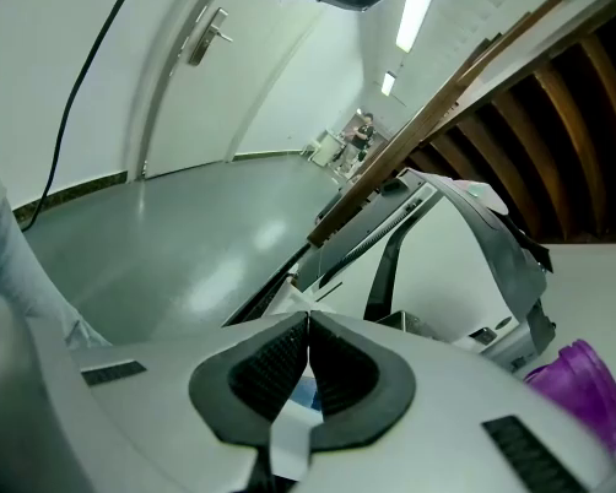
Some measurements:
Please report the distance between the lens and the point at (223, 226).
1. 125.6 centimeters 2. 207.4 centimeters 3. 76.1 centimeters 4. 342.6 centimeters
1
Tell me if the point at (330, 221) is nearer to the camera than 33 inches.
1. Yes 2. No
2
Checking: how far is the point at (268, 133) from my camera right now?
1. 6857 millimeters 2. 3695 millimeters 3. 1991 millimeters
3
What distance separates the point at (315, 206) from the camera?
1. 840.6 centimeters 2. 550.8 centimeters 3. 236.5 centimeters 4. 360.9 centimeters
3
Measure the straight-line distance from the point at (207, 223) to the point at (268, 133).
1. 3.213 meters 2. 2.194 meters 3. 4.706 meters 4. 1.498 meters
4
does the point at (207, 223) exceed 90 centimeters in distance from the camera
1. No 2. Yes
2
